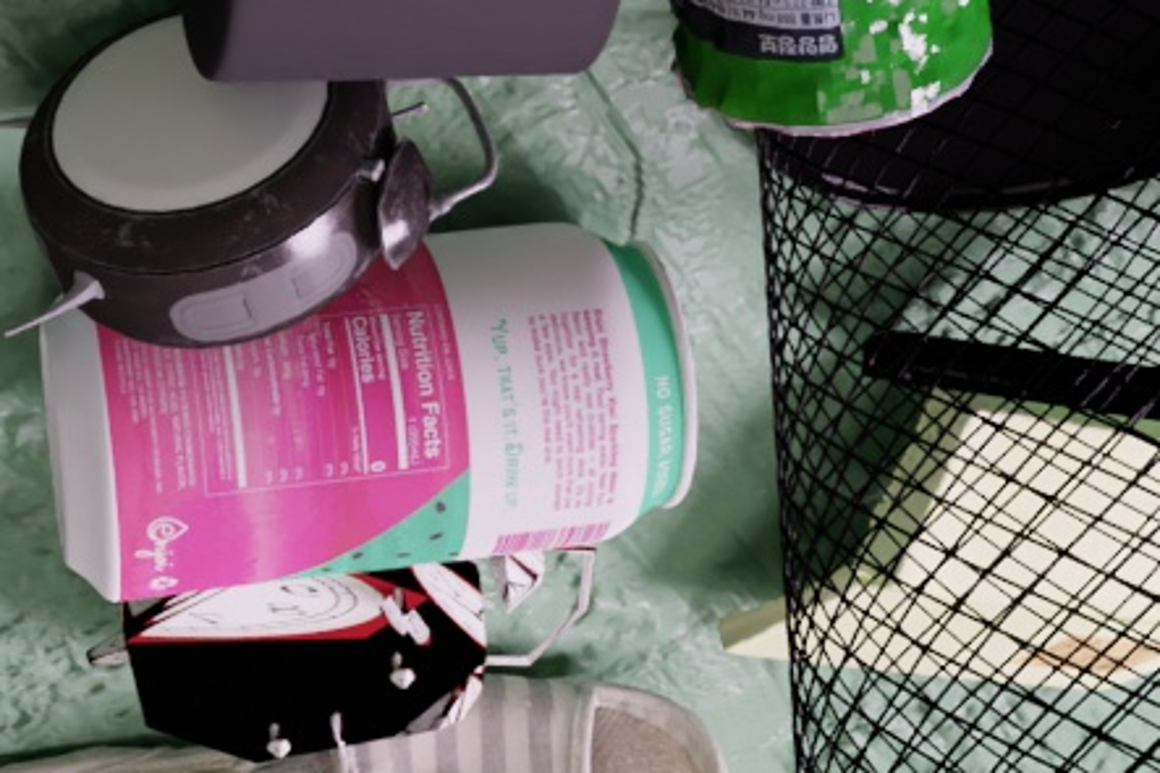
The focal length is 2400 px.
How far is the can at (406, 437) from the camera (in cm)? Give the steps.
Edges: (50, 454), (695, 375)
Real size ≈ 17.6 cm
Size in the image = sqrt((695 - 50)^2 + (454 - 375)^2) = 650 px
Depth = focal length * real size / size in the image = 2400 * 17.6 / 650 = 65.0 cm
